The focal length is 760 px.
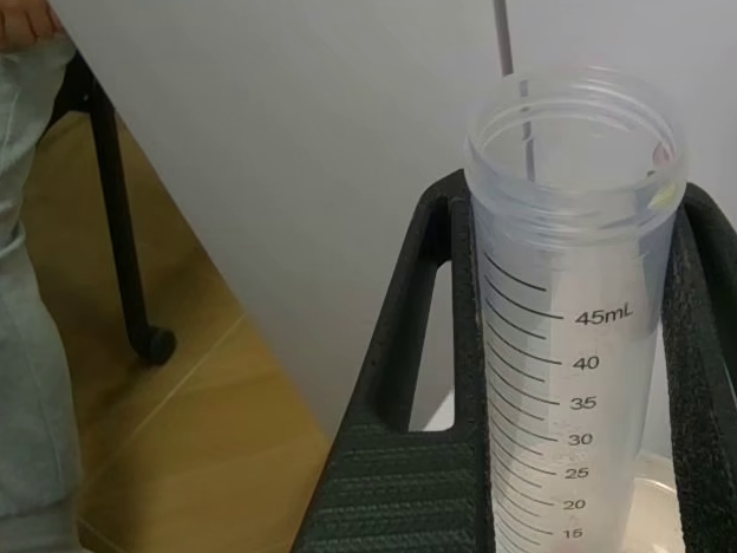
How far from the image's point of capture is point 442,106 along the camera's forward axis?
1.299 feet

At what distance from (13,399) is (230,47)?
694 millimetres

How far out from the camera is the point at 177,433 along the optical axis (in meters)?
1.334

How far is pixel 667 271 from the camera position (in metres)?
0.112

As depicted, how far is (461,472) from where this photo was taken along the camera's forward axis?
7.6 centimetres

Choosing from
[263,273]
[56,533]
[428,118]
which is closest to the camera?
[428,118]

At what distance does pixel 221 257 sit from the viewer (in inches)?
34.90

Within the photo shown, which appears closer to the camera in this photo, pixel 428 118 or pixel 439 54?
pixel 439 54

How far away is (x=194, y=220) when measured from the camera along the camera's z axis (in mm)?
852

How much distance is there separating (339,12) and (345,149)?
5.10 inches

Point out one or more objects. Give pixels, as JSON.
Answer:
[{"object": "empty clear graduated test tube", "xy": [572, 319]}]

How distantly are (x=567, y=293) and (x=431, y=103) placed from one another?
0.306 meters

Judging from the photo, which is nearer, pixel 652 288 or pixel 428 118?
pixel 652 288

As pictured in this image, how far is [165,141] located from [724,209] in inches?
20.91

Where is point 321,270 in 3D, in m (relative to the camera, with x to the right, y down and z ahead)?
(-0.039, -0.007, 0.727)

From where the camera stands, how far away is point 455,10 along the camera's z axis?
0.329 m

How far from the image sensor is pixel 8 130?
0.927 meters

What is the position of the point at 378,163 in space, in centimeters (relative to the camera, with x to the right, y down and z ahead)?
(0.8, -7.3, 49.3)
